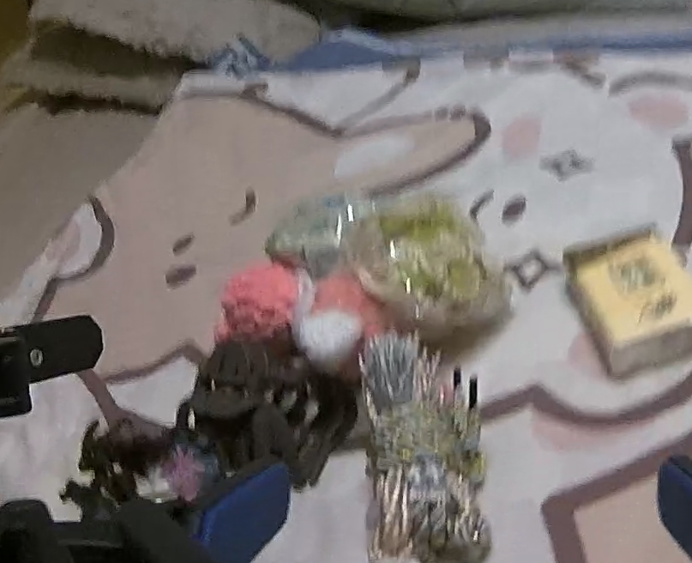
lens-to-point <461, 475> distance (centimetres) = 25
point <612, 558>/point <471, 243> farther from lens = point <471, 243>
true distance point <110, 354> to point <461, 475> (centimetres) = 27
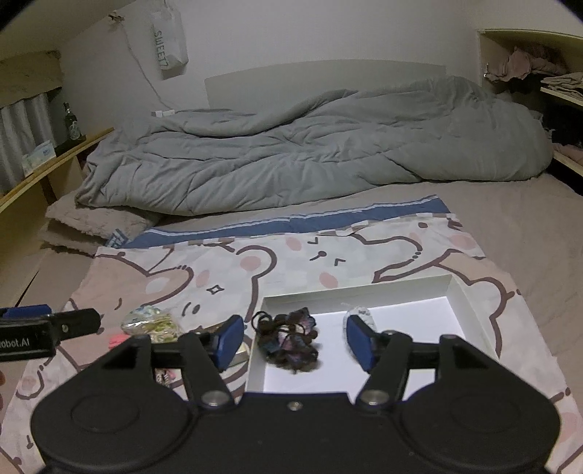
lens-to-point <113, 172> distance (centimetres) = 68
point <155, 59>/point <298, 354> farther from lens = point <155, 59>
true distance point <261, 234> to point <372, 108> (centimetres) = 68
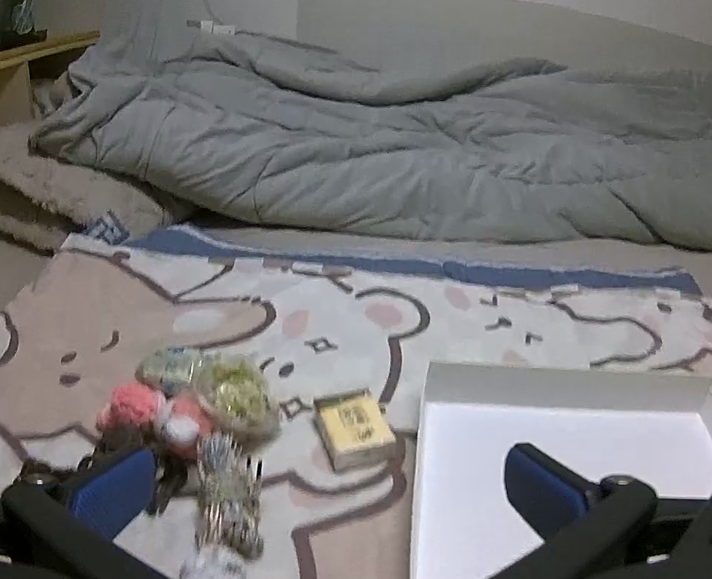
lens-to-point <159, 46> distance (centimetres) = 102
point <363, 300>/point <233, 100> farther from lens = point <233, 100>
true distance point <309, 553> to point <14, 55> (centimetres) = 116
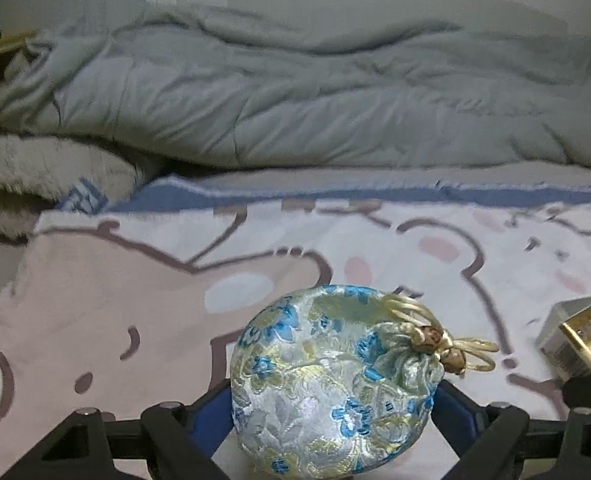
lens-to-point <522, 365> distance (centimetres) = 27
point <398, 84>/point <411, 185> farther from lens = point <398, 84>
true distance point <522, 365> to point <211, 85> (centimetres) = 57
